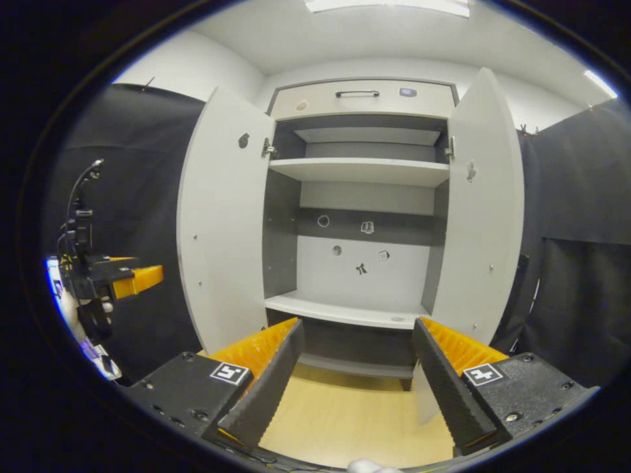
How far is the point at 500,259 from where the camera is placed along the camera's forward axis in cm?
17.6

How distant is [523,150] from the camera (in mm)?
658

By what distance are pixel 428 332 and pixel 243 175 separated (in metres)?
0.50

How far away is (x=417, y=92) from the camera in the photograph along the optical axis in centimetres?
39.0

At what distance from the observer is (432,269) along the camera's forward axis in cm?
61.6

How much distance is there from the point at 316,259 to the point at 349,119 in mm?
613

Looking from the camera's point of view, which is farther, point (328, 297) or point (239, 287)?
point (328, 297)

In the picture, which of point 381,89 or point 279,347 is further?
point 381,89

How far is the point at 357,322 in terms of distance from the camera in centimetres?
52.8

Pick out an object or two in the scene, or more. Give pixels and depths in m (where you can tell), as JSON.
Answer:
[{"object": "wooden floor", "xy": [342, 420]}, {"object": "shoe cabinet", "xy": [355, 263], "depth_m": 0.820}]

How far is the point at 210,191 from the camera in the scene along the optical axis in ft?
1.26

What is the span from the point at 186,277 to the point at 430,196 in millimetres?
782

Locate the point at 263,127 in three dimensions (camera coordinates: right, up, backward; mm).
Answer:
(-156, 334, -494)

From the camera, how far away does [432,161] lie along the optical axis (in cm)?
64.4

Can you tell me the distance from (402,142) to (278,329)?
30.43 inches

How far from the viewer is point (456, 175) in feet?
1.16

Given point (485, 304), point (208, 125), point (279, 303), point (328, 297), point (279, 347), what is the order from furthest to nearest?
point (328, 297)
point (279, 303)
point (208, 125)
point (485, 304)
point (279, 347)

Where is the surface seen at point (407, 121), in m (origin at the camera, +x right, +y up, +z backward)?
(0.230, 0.360, -0.454)
